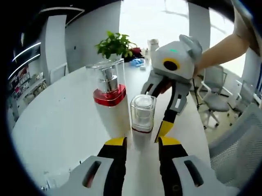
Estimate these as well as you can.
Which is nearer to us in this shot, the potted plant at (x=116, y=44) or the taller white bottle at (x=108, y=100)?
The taller white bottle
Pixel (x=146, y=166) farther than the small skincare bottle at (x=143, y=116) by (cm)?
3 cm
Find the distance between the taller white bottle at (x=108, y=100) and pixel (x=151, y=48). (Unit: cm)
72 cm
